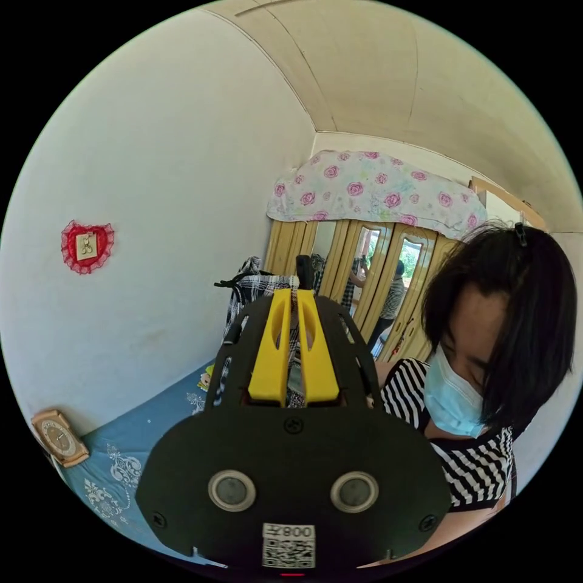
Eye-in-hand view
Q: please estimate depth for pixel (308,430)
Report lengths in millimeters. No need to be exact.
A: 45 millimeters
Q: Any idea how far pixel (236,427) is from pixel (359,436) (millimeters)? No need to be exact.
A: 41 millimeters
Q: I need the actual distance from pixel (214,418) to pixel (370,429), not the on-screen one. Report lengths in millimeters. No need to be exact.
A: 54 millimeters
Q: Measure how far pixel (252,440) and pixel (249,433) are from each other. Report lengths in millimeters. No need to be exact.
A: 3 millimeters
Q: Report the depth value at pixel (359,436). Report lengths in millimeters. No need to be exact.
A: 42 millimeters
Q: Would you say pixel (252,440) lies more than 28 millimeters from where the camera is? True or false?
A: true
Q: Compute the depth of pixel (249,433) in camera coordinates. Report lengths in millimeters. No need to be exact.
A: 44 millimeters
